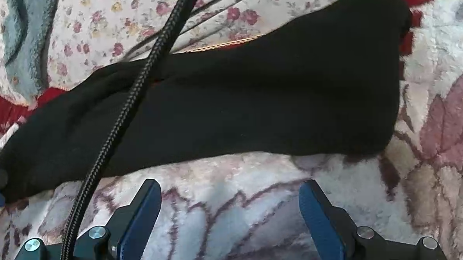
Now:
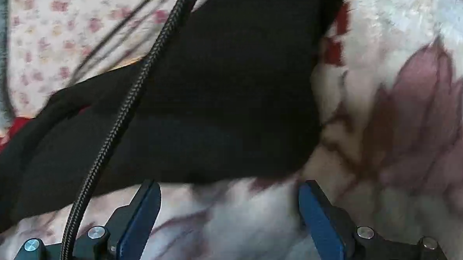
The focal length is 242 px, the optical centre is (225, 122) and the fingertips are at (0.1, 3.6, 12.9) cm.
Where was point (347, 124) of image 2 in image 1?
[408, 123]
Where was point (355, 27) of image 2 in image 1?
[417, 51]
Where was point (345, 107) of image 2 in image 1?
[406, 110]
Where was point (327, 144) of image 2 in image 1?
[398, 134]
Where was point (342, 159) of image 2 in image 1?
[409, 146]
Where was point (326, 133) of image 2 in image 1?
[396, 127]
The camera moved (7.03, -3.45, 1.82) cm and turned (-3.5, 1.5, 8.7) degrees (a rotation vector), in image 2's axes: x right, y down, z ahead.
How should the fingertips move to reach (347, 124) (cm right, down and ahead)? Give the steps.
In image 1: (408, 123)
Lens distortion: too large to triangulate
Depth ≈ 15.0 cm
Right of the camera ≈ 8.3 cm
Down from the camera ≈ 0.1 cm
Offset = (right, down, depth) - fingertips = (8.3, 0.1, 15.0) - (0.1, 3.6, 12.9) = (8.2, -3.5, 2.1) cm
Would closing now pinch that exact spot? no
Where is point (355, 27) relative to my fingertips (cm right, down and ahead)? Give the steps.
In image 1: (417, 51)
Lens distortion: too large to triangulate
Depth ≈ 15.0 cm
Right of the camera ≈ 9.7 cm
Down from the camera ≈ -7.0 cm
Offset = (right, down, depth) - fingertips = (9.7, -7.0, 15.0) - (0.1, 3.6, 12.9) = (9.6, -10.6, 2.1) cm
Would closing now pinch that exact spot? no
